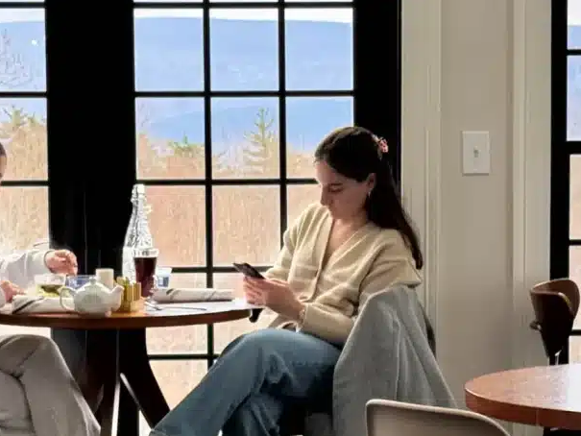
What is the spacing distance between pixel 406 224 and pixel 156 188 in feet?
2.95

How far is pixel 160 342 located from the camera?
440 centimetres

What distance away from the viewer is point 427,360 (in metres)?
3.52

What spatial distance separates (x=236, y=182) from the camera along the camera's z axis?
4.37m

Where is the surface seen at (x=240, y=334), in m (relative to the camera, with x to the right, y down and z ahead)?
(-0.17, 0.39, 4.38)

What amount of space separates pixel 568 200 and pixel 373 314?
120 cm

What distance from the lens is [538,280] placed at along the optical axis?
4.30 m

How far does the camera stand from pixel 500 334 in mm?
4295

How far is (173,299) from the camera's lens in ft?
12.8

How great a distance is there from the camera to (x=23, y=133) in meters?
4.30

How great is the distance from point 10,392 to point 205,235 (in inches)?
36.0

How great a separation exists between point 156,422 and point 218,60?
1202 millimetres

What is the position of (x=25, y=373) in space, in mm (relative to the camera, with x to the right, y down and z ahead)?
(-758, 443, 3792)

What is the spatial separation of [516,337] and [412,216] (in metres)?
0.52

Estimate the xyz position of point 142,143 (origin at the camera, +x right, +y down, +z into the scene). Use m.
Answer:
(-0.49, -0.25, 4.33)

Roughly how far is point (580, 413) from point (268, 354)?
48.9 inches

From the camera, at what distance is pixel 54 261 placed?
4036 mm

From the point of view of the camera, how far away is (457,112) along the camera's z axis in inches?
168
